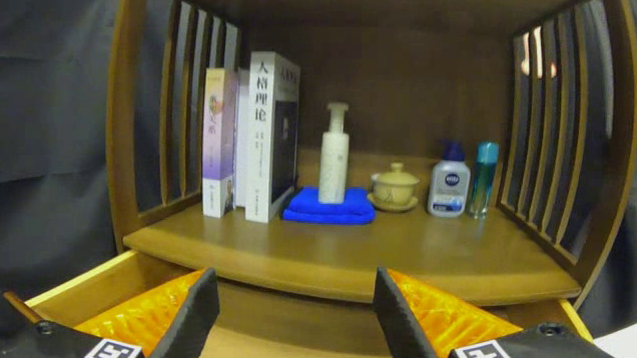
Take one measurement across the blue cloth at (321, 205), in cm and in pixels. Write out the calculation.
Physical size ≈ 12.3 cm
Edge pixels: (288, 205), (373, 207)
Apparent size = sqrt((373 - 288)^2 + (207 - 205)^2) = 85 px
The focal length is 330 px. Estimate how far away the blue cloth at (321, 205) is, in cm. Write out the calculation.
Depth = focal length * physical size / apparent size = 330 * 12.3 / 85 = 47.8 cm
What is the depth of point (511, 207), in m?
0.477
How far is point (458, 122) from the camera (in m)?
0.551
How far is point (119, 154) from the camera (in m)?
0.339
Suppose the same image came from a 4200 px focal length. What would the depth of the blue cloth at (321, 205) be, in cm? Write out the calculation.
Depth = focal length * physical size / apparent size = 4200 * 12.3 / 85 = 607.8 cm
